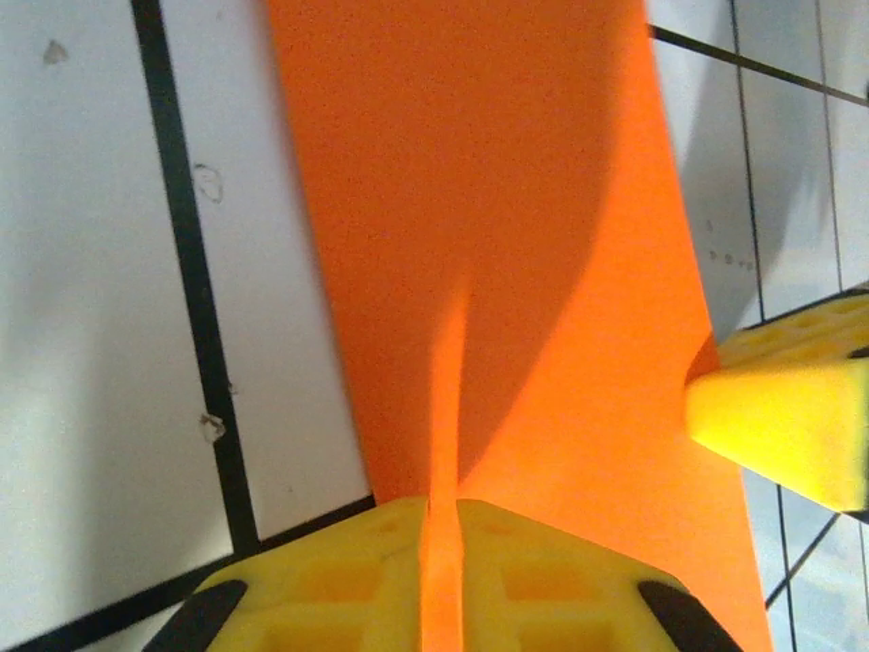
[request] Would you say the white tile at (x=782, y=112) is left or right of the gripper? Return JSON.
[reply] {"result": "right"}
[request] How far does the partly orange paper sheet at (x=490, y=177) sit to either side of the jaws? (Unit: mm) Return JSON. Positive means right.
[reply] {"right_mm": 11}
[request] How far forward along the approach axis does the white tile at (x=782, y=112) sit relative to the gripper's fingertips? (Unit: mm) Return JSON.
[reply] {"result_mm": 170}
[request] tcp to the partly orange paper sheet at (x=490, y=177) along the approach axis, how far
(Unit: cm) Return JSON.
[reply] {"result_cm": 4.5}
